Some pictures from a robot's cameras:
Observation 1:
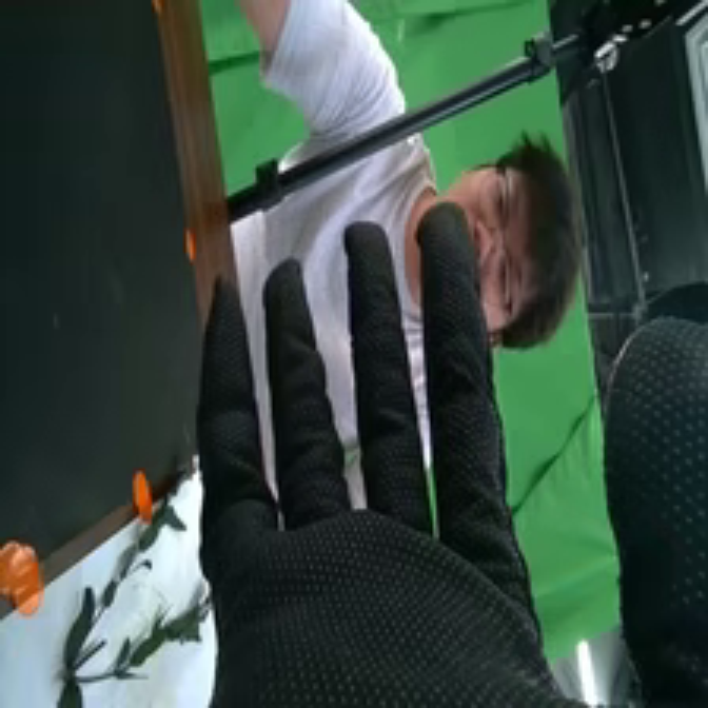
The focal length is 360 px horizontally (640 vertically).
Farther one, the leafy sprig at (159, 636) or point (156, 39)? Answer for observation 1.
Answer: It would be point (156, 39).
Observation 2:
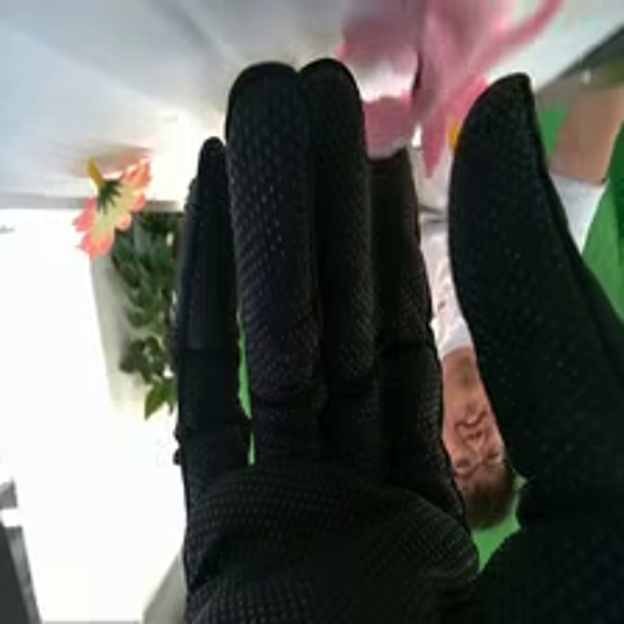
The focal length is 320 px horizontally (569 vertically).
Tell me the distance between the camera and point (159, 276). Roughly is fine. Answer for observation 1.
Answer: 30cm from the camera.
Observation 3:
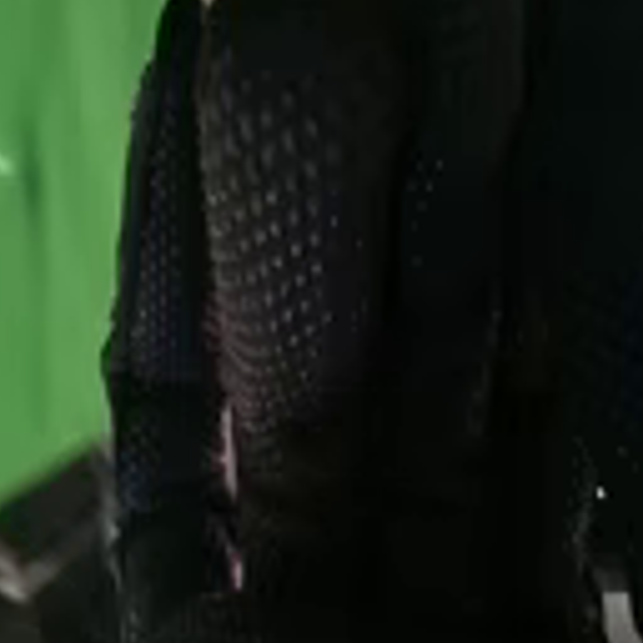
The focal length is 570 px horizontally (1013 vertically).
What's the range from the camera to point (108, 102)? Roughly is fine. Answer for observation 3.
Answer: Its depth is about 149cm.
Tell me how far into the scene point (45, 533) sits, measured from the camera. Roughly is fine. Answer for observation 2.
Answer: Roughly 251cm.
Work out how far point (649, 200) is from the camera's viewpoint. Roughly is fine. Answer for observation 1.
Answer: Around 276cm.
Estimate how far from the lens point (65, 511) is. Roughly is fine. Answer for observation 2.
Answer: I'd estimate 248cm.
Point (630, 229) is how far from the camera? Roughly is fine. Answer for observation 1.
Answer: I'd estimate 283cm.
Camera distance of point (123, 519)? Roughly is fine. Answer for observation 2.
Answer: That's 248cm.
